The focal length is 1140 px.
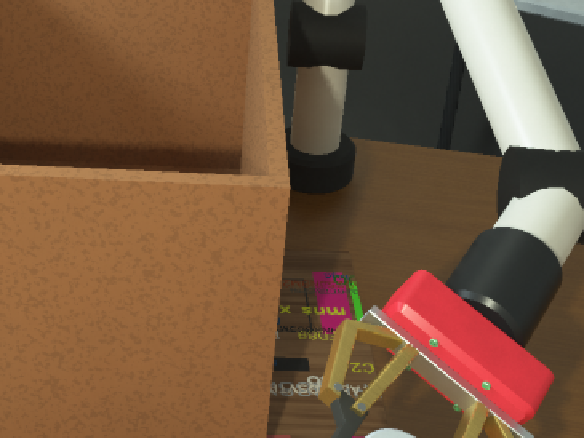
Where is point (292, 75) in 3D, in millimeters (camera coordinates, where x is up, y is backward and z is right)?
(371, -2958, 1)

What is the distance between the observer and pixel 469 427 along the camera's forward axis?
0.606 meters

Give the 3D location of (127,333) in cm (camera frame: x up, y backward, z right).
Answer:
(-7.1, -70.0, -10.1)

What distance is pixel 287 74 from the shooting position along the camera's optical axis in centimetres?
296.4

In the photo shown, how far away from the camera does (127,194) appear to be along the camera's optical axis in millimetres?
643

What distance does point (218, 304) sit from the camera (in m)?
0.690

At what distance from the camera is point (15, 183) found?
63.5 cm

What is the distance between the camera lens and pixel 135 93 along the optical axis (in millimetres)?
1019

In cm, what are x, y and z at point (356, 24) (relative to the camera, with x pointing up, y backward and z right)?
(16.6, -97.6, 5.4)

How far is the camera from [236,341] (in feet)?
2.320

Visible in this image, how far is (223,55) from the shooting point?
1.002 metres

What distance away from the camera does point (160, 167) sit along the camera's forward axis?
1062 millimetres
